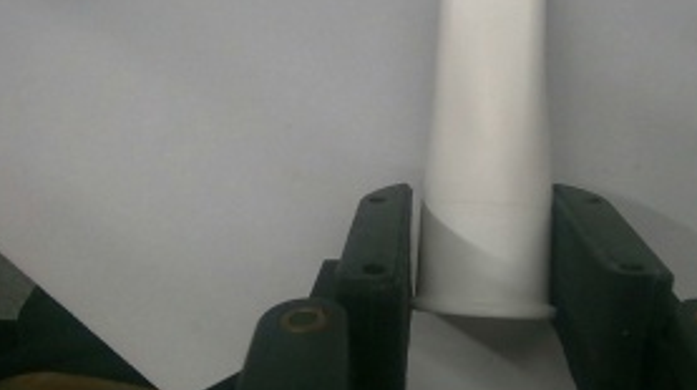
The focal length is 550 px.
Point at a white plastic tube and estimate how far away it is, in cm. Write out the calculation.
Pixel: (486, 189)
Endpoints: (436, 106), (544, 106)
Apparent size = 544 − 436 = 108 px
Physical size ≈ 1.7 cm
Distance = focal length × physical size ÷ apparent size = 550 × 1.7 ÷ 108 = 8.7 cm
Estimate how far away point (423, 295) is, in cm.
8.5
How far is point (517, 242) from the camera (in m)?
0.082
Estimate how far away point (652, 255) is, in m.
0.070
